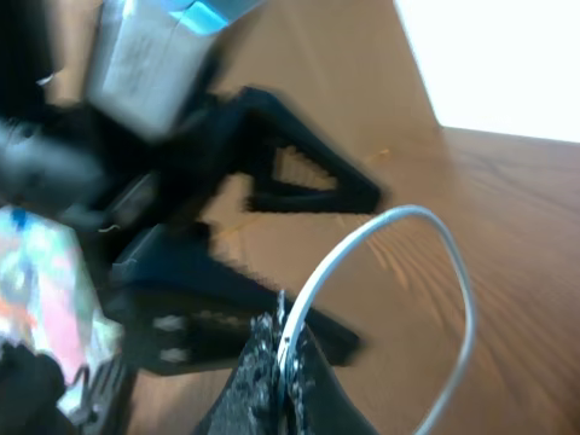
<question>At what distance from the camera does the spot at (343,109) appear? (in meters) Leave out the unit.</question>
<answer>0.908</answer>
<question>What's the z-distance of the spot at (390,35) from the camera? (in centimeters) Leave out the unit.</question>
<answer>87.7</answer>
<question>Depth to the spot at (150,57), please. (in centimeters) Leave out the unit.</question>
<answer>11.2</answer>
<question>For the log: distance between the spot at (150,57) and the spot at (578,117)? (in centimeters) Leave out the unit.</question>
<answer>65.6</answer>
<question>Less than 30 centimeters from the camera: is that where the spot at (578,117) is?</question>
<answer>no</answer>
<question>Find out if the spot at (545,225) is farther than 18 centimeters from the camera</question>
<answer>yes</answer>
